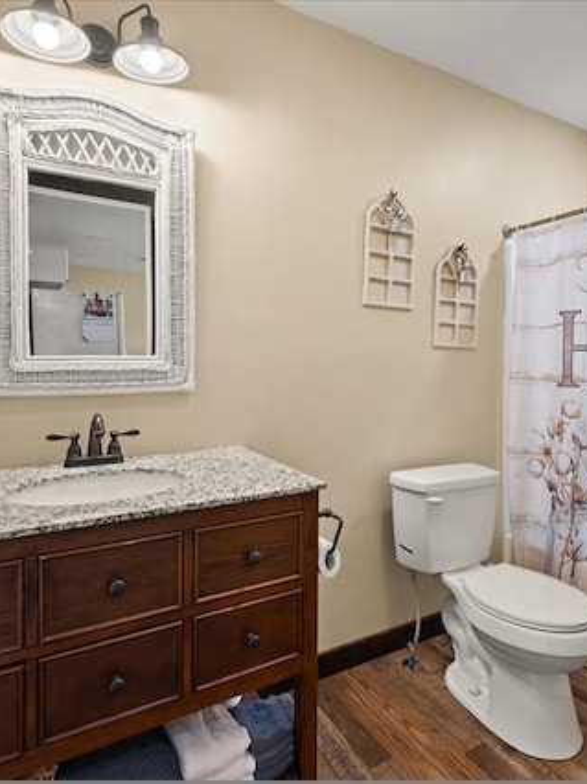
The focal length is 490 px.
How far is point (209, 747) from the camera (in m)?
1.275
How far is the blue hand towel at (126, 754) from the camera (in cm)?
123.0
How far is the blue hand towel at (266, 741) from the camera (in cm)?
141.1
